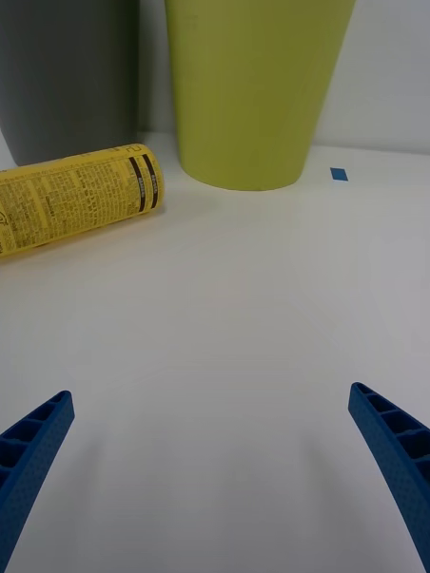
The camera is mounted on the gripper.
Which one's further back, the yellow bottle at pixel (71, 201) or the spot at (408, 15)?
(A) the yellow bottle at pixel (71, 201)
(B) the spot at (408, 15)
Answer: B
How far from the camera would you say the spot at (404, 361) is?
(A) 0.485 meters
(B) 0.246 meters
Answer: B
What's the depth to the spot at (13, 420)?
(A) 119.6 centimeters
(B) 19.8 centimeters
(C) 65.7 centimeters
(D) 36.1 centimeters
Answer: B
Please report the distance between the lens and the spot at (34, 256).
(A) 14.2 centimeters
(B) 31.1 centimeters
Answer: B
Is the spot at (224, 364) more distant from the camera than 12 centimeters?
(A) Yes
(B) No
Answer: A
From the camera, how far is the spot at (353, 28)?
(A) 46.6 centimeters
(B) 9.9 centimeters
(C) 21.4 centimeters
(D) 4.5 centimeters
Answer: A
